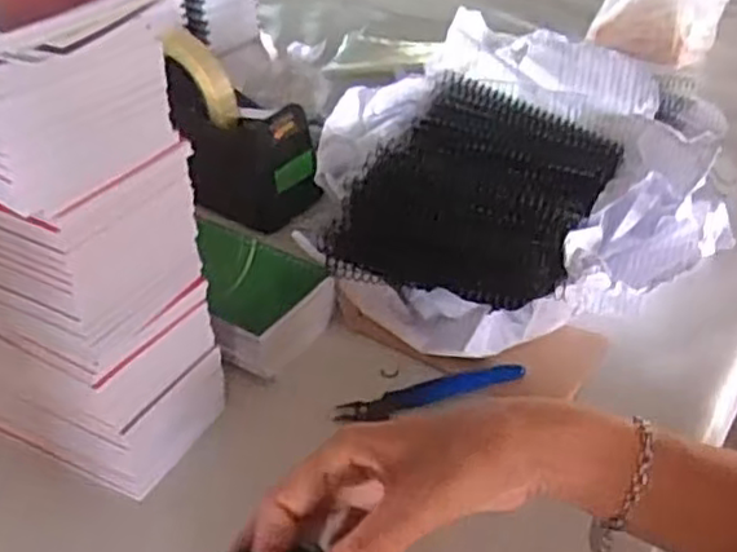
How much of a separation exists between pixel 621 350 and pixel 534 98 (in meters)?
0.22

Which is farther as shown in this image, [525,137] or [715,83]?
[715,83]

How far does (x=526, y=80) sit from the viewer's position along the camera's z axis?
2.176ft

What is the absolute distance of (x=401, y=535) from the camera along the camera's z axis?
1.063 ft

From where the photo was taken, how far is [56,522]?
0.48m

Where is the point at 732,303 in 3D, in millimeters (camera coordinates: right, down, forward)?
(269, 20, 585)

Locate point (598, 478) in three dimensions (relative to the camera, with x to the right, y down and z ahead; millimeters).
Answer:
(105, 92, 366)

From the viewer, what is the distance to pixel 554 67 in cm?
64.4

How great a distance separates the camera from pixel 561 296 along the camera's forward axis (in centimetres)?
52.3

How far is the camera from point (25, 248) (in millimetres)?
389

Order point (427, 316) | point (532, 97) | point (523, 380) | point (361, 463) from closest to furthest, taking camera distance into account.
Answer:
point (361, 463), point (523, 380), point (427, 316), point (532, 97)

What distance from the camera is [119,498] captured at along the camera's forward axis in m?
0.49

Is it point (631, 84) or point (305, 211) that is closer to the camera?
point (631, 84)

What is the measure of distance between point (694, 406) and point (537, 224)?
16.7cm

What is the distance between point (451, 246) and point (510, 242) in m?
0.04

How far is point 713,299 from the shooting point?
587 millimetres

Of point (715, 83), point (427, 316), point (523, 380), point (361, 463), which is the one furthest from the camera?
point (715, 83)

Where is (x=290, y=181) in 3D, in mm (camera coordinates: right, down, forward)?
(-62, -77, 681)

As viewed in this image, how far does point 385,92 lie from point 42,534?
0.40 m

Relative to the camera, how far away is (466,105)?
2.154 feet

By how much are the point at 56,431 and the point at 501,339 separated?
10.83 inches

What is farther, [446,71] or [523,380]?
[446,71]

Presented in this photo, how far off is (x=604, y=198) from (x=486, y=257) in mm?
106
